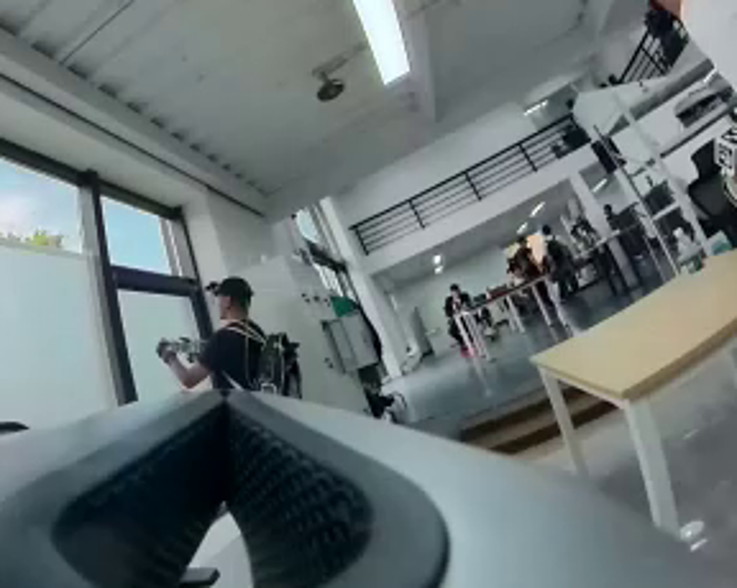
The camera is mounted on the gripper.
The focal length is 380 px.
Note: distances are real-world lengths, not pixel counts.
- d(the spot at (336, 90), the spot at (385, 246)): 2.9 metres
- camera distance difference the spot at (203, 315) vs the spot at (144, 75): 0.9 metres
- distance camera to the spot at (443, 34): 2.5 metres
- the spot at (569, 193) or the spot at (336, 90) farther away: the spot at (569, 193)
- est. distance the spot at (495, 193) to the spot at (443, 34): 2.4 metres
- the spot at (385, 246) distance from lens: 4.8 metres
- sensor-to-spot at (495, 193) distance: 4.7 metres
